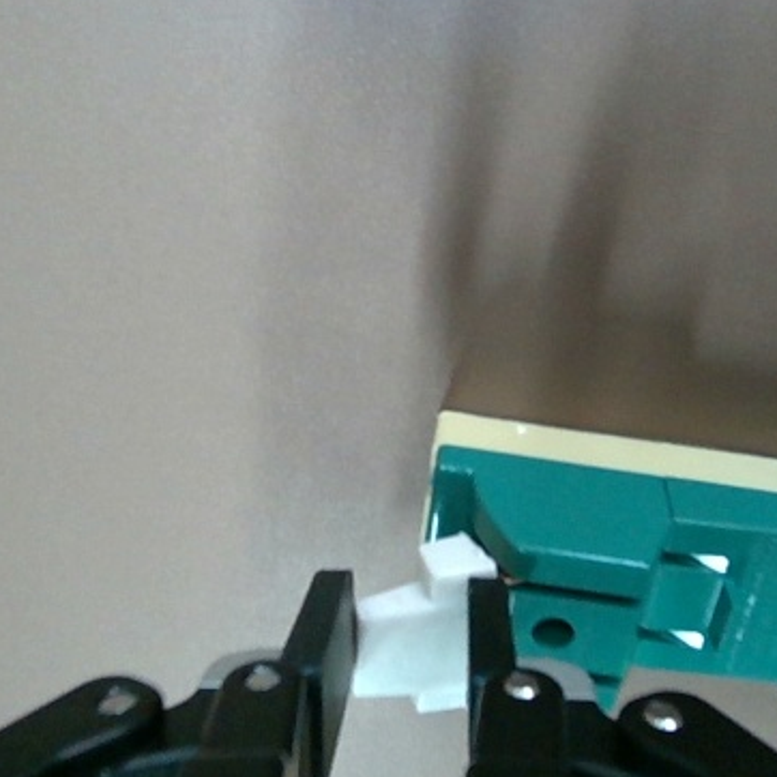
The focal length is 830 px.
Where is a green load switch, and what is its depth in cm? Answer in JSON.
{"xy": [651, 552], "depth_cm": 16.5}
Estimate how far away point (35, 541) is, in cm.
22.9
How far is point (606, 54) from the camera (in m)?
0.169
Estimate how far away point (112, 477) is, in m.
0.218
